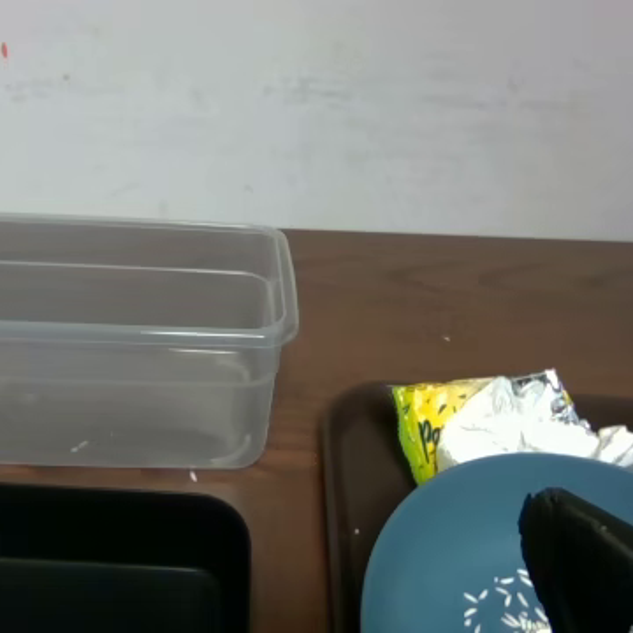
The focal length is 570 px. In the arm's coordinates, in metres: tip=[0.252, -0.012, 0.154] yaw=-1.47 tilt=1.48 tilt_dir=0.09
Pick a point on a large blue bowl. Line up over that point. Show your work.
Large blue bowl: pixel (447, 554)
Going straight down, the gripper lands: below the picture
Offset right in the picture: about 0.097 m
Offset up in the picture: about 0.101 m
Picture right, in the arm's axes = (cos(yaw), sin(yaw)) = (cos(-1.47), sin(-1.47)) = (0.101, -0.995)
Picture up, in the arm's axes = (-sin(yaw), cos(yaw)) = (0.995, 0.101)
Move = offset right * picture right + offset up * picture up = 0.097 * (0.101, -0.995) + 0.101 * (0.995, 0.101) = (0.110, -0.086) m
New position = tip + move = (0.252, -0.012) + (0.110, -0.086) = (0.362, -0.098) m
Length of the move = sqrt(0.110^2 + (-0.086)^2) = 0.140 m
Lined up before moving (within 0.02 m)? 0.140 >= 0.02, so no
